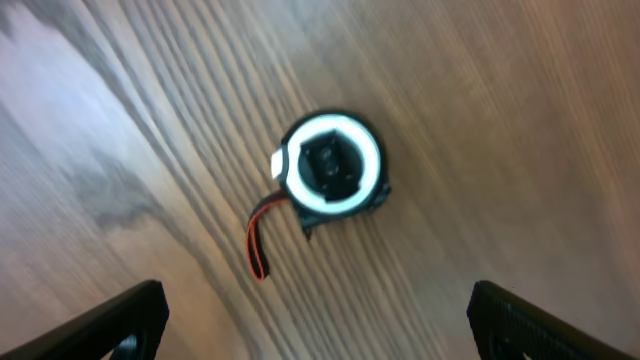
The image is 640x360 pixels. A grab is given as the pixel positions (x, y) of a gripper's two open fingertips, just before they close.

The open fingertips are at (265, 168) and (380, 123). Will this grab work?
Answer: Yes

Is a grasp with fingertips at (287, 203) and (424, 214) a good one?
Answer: No

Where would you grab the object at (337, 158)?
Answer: [[266, 185], [391, 134]]

